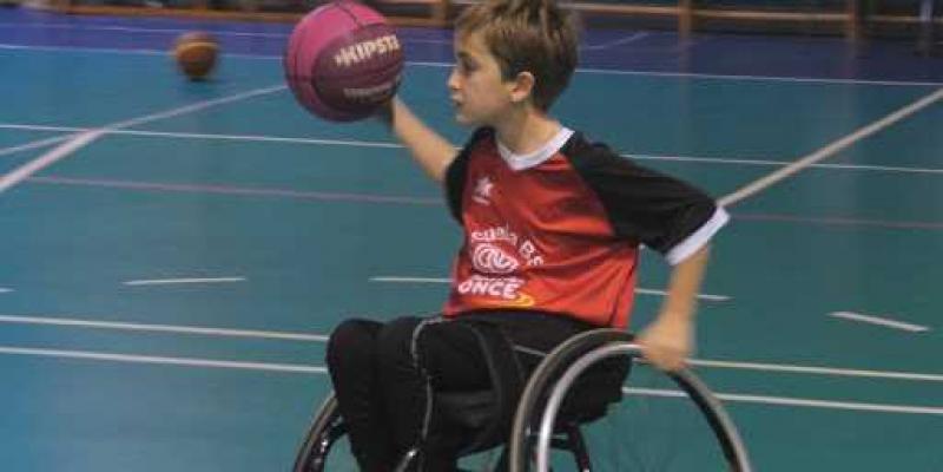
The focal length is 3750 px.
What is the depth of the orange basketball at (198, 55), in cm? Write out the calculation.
Edges: (196, 30), (196, 80)
Actual size: about 31.9 cm
Apparent size = 80 - 30 = 50 px
Distance = focal length * actual size / apparent size = 3750 * 31.9 / 50 = 2392.5 cm
